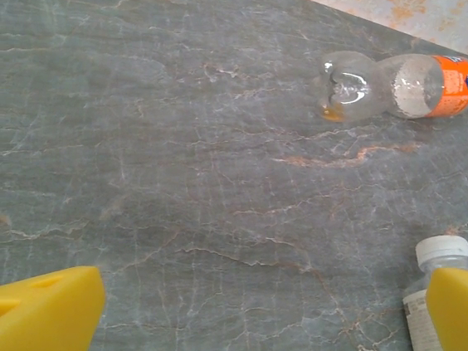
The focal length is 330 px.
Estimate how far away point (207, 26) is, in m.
0.396
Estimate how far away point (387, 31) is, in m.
0.500
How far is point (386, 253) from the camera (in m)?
0.281
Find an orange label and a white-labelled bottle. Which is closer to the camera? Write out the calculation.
Orange label: at (457, 70), depth ≈ 34.8 cm
White-labelled bottle: at (442, 251), depth ≈ 25.1 cm
Comparison: 25.1 < 34.8
Closer: white-labelled bottle
